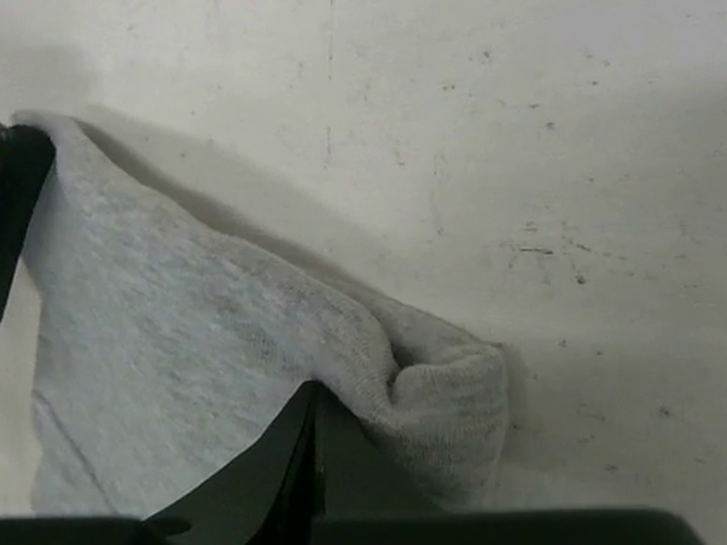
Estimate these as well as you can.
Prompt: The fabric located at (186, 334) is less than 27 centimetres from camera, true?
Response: yes

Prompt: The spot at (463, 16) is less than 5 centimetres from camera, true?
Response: no

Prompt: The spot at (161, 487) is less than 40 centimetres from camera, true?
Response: yes

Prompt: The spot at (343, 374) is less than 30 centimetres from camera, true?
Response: yes

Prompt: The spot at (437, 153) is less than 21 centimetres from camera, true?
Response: yes

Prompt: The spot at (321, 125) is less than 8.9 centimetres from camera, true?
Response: no

